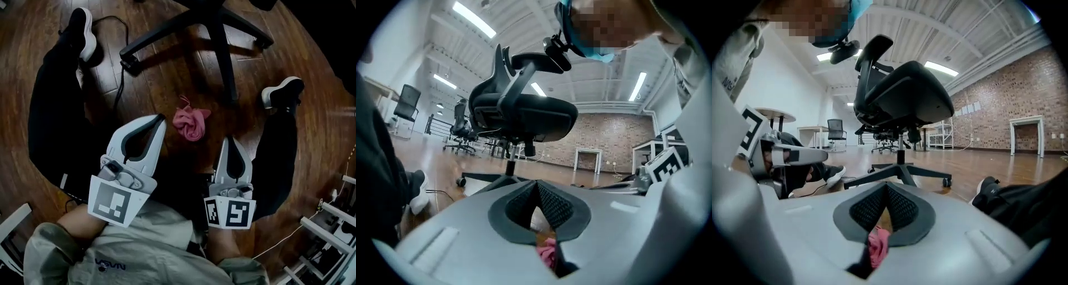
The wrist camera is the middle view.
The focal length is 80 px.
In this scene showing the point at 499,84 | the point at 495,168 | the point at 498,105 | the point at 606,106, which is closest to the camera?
the point at 498,105

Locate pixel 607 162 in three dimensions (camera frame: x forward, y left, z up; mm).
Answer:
(2481, -2692, -819)

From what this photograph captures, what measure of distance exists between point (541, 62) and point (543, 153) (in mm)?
3649

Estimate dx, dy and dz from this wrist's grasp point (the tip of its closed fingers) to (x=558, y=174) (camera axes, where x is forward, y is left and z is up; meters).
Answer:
(1.488, -0.468, -0.630)

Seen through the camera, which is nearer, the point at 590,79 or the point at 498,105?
the point at 498,105

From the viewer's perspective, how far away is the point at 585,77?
201.3 centimetres

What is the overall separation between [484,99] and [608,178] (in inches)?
102.37

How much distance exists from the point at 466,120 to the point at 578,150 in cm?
327.6

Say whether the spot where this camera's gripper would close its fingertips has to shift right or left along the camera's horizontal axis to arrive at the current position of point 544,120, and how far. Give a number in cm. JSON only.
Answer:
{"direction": "right", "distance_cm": 3.2}

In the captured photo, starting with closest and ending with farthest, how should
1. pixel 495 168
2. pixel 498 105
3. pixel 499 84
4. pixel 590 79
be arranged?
pixel 498 105 < pixel 499 84 < pixel 495 168 < pixel 590 79

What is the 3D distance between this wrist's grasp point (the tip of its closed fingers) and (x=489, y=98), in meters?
0.33

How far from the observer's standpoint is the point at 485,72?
228.8cm

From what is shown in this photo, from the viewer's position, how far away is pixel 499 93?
276 mm

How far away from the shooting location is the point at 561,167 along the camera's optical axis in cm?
294.1

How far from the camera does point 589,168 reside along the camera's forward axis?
2.73 meters

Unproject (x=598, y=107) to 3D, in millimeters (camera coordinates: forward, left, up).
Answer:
(2959, -2715, 1430)

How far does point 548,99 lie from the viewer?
0.28 metres

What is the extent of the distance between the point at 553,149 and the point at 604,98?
3.00 metres

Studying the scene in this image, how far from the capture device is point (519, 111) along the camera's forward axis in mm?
298

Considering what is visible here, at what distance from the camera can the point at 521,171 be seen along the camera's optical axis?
4.441 feet

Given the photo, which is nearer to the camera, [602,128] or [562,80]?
[562,80]

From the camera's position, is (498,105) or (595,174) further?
(595,174)

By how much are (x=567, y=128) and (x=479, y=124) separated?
443mm

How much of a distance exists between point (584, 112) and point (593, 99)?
684mm

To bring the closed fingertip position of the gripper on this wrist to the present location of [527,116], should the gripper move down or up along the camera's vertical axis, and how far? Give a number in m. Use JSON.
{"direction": "up", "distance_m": 0.147}

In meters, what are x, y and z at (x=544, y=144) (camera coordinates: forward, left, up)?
(3.906, -0.455, -0.152)

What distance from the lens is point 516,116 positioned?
1.043ft
